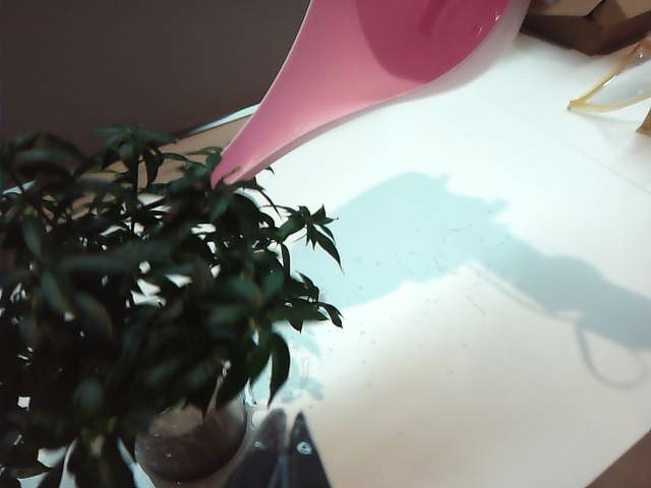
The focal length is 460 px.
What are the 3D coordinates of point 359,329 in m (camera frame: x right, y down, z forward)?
(0.029, 0.095, 0.518)

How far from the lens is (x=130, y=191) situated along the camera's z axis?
23.4 centimetres

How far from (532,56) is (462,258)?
0.58 meters

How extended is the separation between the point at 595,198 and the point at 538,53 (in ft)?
1.43

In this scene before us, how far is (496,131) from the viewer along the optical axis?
30.02 inches

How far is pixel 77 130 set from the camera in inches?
26.82

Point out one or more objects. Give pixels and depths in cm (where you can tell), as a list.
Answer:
- dark foliage (153, 305): 21.3 cm
- clear pot (188, 447)

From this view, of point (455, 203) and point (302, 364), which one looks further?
point (455, 203)

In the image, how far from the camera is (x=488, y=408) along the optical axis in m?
0.45

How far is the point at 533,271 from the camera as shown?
1.853 ft

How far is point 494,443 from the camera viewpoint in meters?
0.43

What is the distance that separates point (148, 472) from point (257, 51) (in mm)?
617

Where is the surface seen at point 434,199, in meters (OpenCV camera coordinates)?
(0.144, -0.065, 0.658)

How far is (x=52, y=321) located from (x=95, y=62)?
58.0cm

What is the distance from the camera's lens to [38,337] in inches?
6.93

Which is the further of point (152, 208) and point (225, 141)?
point (225, 141)

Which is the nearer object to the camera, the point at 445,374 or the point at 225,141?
the point at 445,374

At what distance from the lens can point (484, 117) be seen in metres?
0.79
